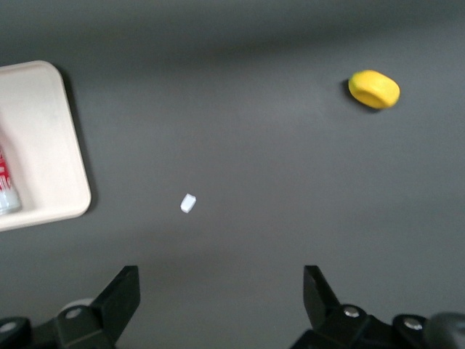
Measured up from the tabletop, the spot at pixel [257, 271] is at 0 mm.
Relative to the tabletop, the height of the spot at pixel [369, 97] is 34 mm.
